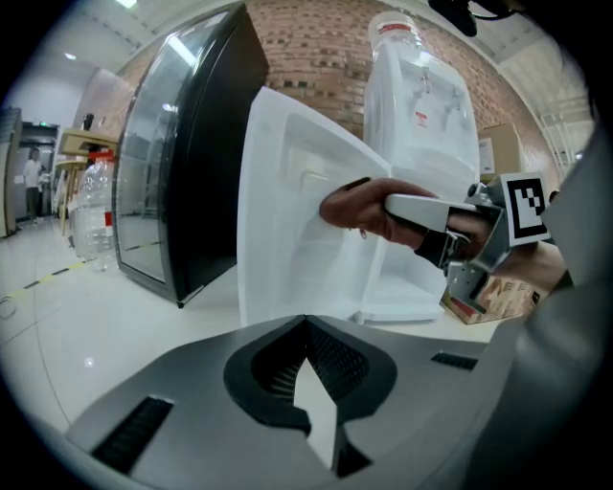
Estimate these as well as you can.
**Tell me which of the spot at (249, 246) and the spot at (408, 282) is more distant from the lens.**
the spot at (408, 282)

**What's the spatial distance between the door near (287, 219) and the spot at (241, 231) in m?**
0.07 m

**Is the spot at (375, 196) at a shallower depth than the spot at (371, 273)?**
yes

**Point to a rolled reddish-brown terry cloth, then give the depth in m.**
not in view

